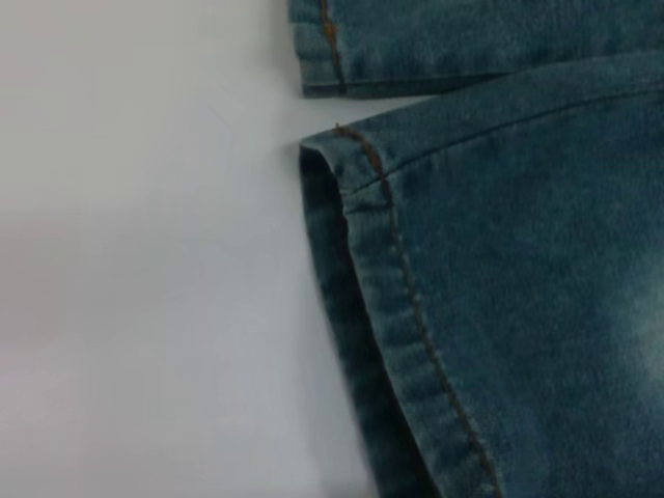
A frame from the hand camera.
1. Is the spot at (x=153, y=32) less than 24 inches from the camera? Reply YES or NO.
YES
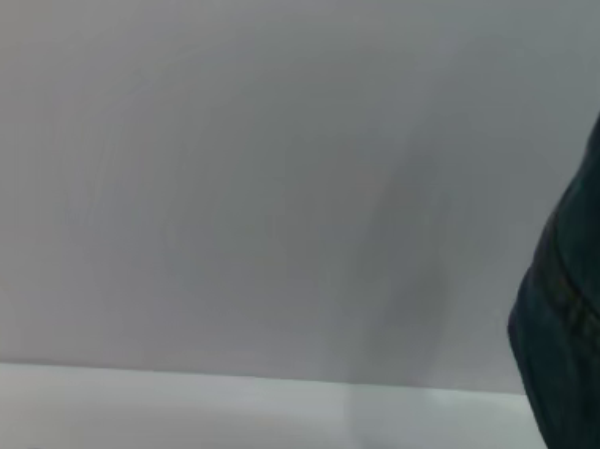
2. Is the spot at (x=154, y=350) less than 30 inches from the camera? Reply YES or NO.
YES
